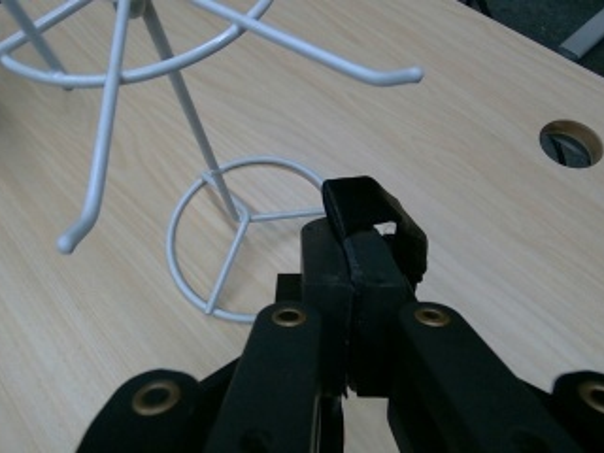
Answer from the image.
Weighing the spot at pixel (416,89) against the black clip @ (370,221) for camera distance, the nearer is the black clip @ (370,221).
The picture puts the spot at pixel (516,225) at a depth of 12.3 inches.
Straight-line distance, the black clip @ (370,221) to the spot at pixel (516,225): 9.9 inches.
